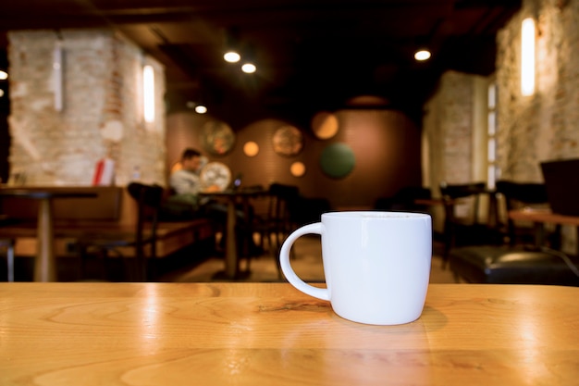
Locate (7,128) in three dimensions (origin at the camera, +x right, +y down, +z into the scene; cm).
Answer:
(-622, -143, 787)

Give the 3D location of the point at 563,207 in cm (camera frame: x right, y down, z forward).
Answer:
(137, 7, 178)

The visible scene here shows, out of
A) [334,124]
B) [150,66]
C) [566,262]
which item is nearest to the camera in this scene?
[566,262]

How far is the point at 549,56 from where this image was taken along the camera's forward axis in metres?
3.38

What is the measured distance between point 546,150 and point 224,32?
12.6 feet

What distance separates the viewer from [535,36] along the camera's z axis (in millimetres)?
3643

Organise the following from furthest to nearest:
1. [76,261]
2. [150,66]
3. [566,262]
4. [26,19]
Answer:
[150,66]
[26,19]
[76,261]
[566,262]

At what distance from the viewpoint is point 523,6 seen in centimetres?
388

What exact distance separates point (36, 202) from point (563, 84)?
17.7 feet

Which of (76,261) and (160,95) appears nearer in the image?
(76,261)

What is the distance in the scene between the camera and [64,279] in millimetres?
3455

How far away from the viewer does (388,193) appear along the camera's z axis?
7.91 meters

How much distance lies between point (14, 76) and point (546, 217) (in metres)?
5.58

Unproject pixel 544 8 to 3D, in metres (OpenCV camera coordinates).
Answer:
(2.48, -1.79, 3.46)

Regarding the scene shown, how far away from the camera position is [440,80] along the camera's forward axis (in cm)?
660

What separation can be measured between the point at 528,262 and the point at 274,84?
249 inches

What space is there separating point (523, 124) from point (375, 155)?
405cm

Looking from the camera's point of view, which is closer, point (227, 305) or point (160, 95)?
point (227, 305)

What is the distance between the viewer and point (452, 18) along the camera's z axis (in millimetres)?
4391

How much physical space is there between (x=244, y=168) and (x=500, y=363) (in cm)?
774

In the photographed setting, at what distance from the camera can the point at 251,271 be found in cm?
385

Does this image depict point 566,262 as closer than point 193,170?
Yes

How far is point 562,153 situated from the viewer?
321cm
